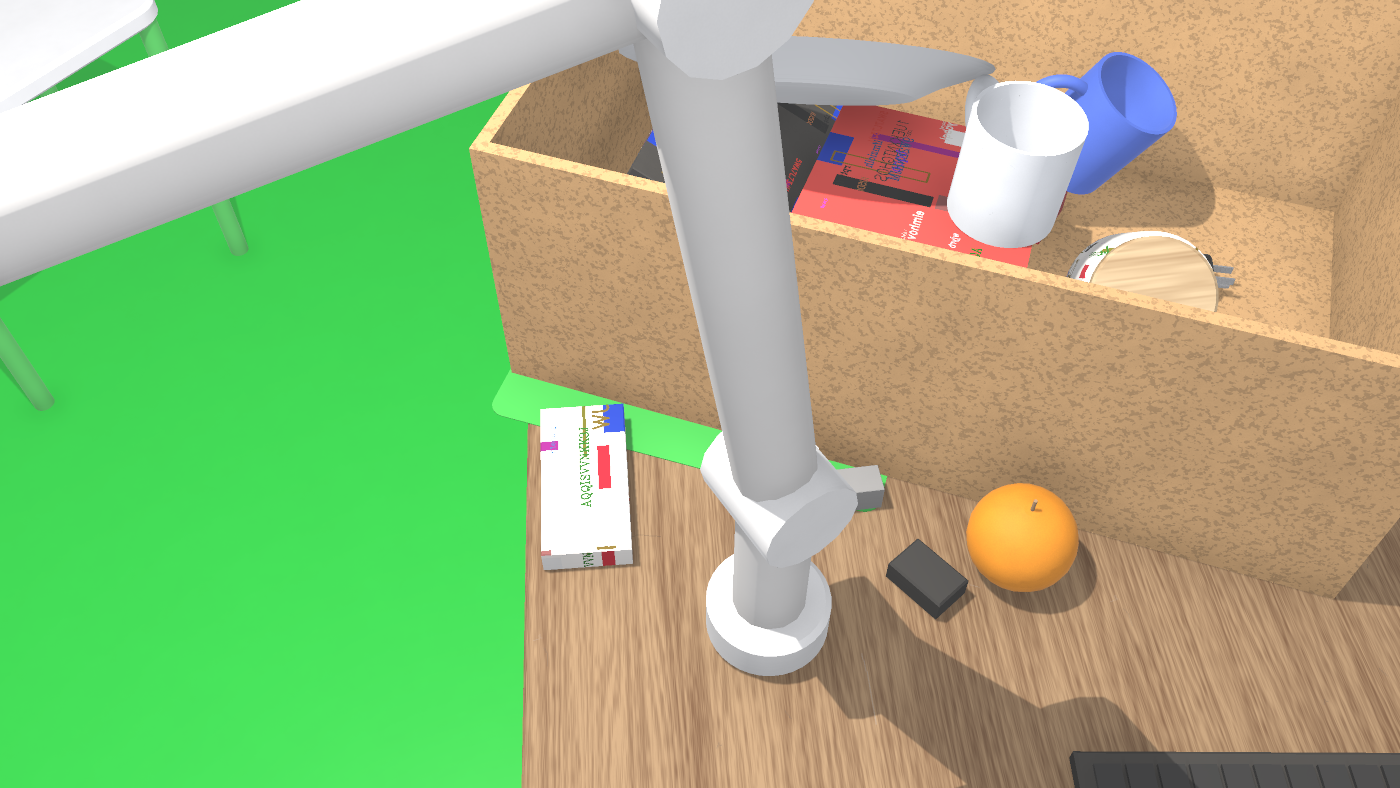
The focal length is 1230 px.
(1) Find the true width of the box at pixel (x=584, y=488).
Solution: 2.4 inches.
(2) Give me the depth of the mug at pixel (x=1107, y=124).
Solution: 36.5 inches.
